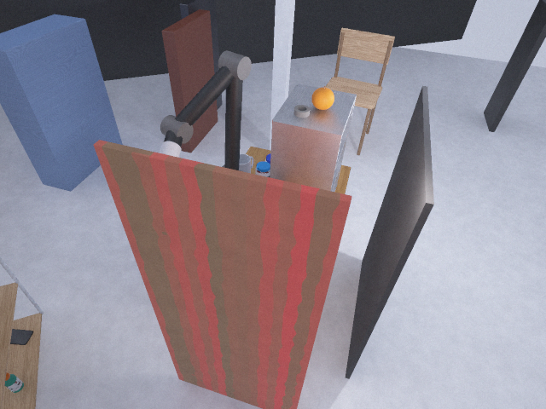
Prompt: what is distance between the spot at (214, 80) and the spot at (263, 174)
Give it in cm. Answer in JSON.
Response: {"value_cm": 45}

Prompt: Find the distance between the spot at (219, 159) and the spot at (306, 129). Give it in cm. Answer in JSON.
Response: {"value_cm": 183}

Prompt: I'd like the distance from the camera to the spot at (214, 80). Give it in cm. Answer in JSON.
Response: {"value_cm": 116}

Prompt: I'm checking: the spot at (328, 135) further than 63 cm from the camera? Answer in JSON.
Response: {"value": true}

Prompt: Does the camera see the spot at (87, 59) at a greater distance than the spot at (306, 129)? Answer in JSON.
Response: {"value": true}

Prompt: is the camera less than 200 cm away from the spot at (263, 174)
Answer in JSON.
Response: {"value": true}

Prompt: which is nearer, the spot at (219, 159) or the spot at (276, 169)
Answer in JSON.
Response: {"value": "spot at (276, 169)"}

